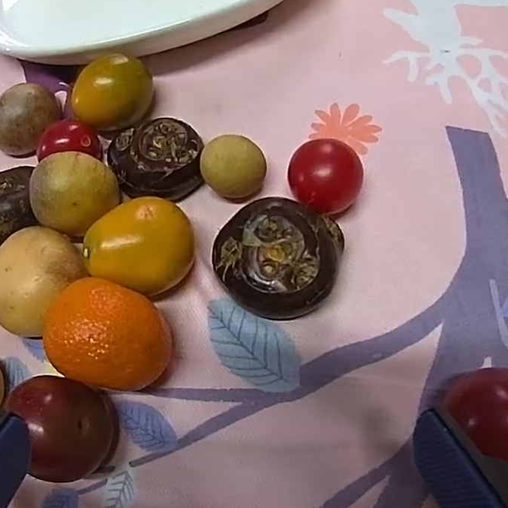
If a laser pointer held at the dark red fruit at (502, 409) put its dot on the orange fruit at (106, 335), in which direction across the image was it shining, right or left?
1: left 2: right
1
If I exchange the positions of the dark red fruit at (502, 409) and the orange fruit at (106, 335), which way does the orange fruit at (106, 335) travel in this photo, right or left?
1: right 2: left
1
